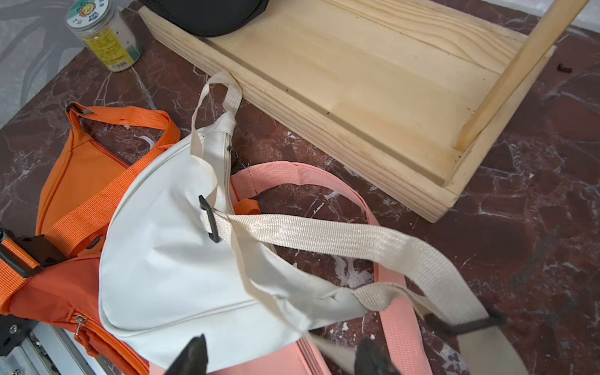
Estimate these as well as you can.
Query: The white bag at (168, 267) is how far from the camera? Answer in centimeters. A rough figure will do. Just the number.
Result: 22
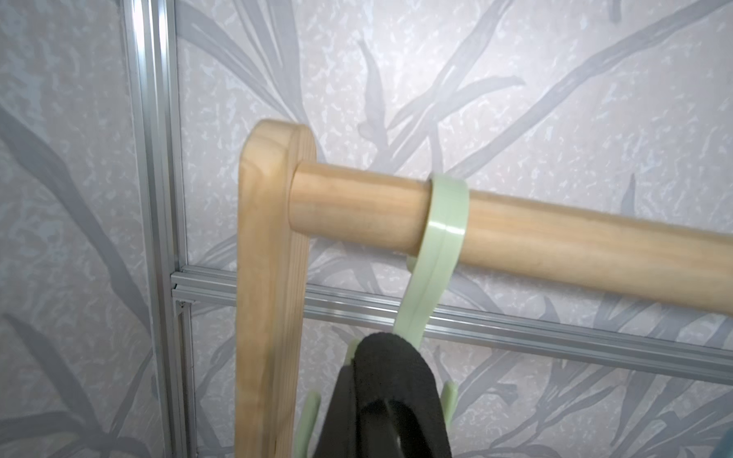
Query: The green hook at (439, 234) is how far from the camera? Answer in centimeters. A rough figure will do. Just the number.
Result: 10
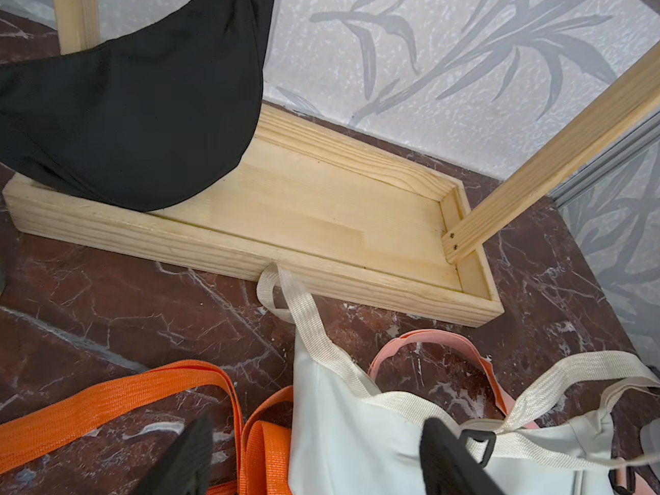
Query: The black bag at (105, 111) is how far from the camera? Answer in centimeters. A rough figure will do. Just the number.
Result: 29
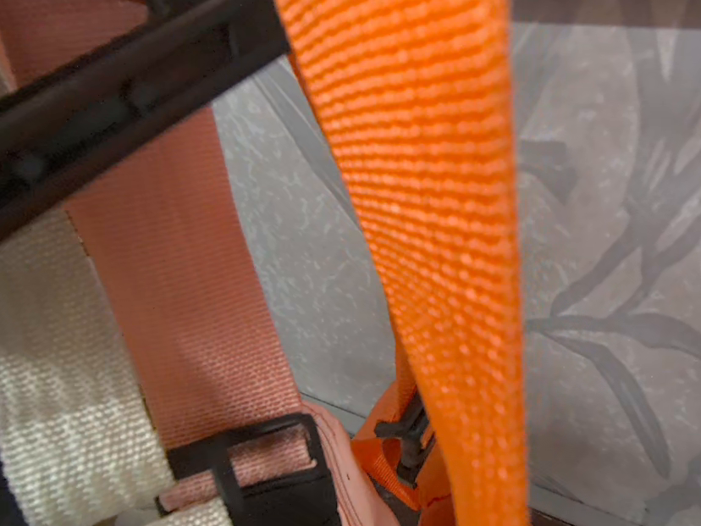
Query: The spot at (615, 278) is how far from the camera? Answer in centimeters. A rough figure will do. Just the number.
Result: 35
